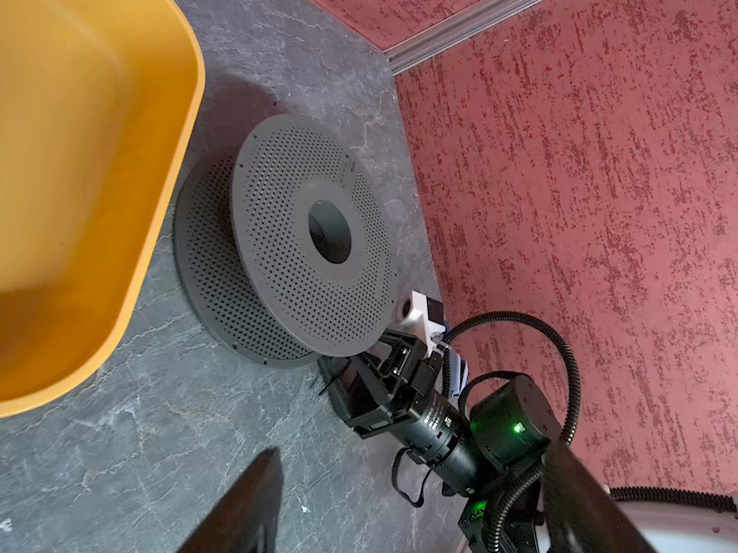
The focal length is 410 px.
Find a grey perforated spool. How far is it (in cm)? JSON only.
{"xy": [298, 171], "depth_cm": 35.0}
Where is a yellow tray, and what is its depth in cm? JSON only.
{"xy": [17, 58], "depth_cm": 24.1}
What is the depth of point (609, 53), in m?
0.641
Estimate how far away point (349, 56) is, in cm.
60.6
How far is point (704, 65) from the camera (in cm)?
59.0
